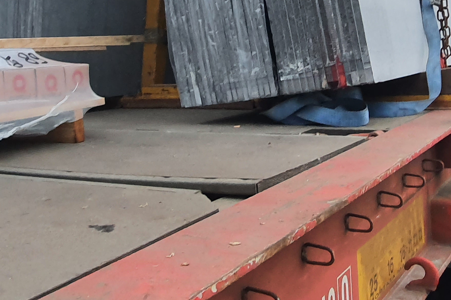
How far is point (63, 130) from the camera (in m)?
2.23
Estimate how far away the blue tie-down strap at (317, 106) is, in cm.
247.9
